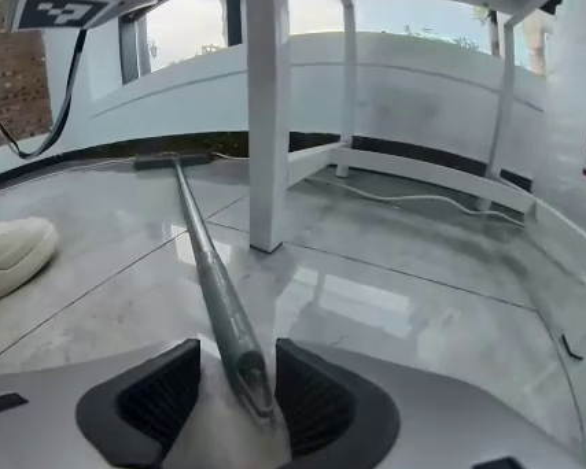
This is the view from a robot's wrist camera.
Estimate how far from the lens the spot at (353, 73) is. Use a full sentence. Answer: The spot at (353, 73) is at a depth of 0.430 m.
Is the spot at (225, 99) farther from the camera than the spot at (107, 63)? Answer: no
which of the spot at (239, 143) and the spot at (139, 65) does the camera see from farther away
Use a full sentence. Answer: Between the spot at (239, 143) and the spot at (139, 65), the more distant from the lens is the spot at (139, 65).
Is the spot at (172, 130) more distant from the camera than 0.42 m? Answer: yes
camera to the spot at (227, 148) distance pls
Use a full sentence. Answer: In this image, the depth of the spot at (227, 148) is roughly 0.730 m.
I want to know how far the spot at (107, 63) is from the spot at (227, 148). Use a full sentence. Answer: The spot at (107, 63) and the spot at (227, 148) are 1.205 m apart.
